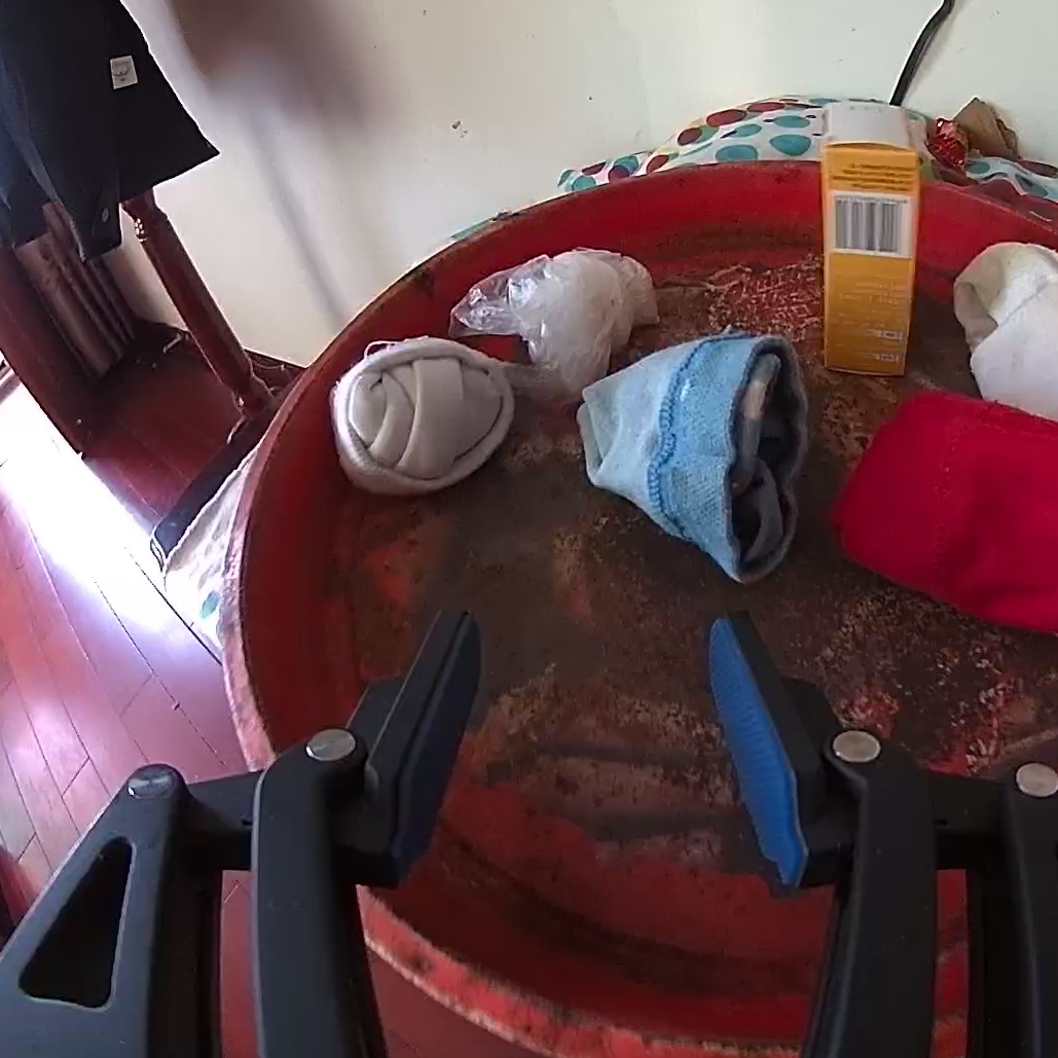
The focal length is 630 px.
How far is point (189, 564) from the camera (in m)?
0.420
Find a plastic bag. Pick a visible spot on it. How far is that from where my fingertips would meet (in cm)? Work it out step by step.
Where the fingertips would meet: at (591, 619), depth ≈ 13.1 cm
Plastic bag: at (559, 312), depth ≈ 20.4 cm
Ahead = object depth - fingertip depth = 20.4 - 13.1 = 7.3 cm
Right of the fingertips ≈ -1.0 cm
Down from the fingertips ≈ -8.2 cm
Straight-line distance = sqrt(ahead^2 + right^2 + down^2) = sqrt(7.3^2 + (-1.0)^2 + (-8.2)^2) = 11.0 cm
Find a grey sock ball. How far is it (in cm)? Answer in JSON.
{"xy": [417, 412], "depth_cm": 18.2}
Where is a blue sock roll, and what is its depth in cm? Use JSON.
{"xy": [694, 443], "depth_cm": 14.3}
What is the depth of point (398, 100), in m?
0.618
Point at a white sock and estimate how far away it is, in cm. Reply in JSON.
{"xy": [1057, 342], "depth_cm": 15.3}
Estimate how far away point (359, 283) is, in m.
0.930
